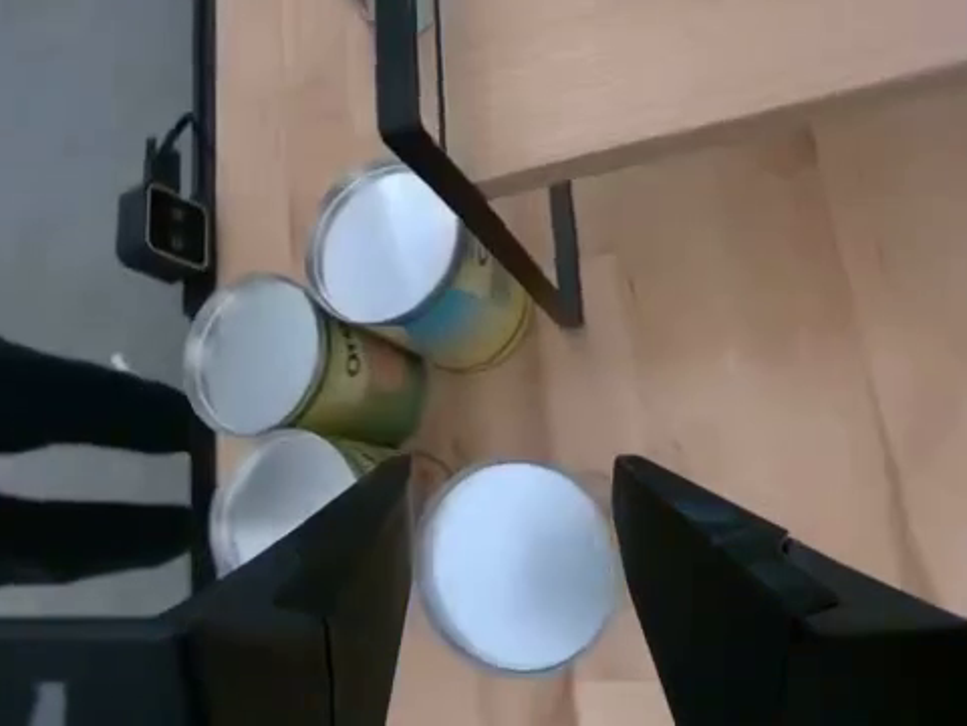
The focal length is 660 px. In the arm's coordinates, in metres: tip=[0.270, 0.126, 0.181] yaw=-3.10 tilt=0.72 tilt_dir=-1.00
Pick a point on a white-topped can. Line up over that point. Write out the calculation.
White-topped can: at (514, 565)
Where the gripper would land: (667, 510)
Gap right in the picture ≈ -0.036 m
Gap up in the picture ≈ -0.019 m
Picture right, in the arm's axes = (cos(yaw), sin(yaw)) = (cos(-3.10), sin(-3.10)) = (-0.999, -0.042)
Picture up, in the arm's axes = (-sin(yaw), cos(yaw)) = (0.042, -0.999)
Move = gap right × picture right + gap up × picture up = -0.036 × (-0.999, -0.042) + (-0.019) × (0.042, -0.999) = (0.035, 0.020) m
Goal = tip + move = (0.270, 0.126) + (0.035, 0.020) = (0.305, 0.146) m
Length of the move = √(0.035² + 0.020²) = 0.040 m
Already lined up (within 0.02 m)? 0.040 ≥ 0.02, so no
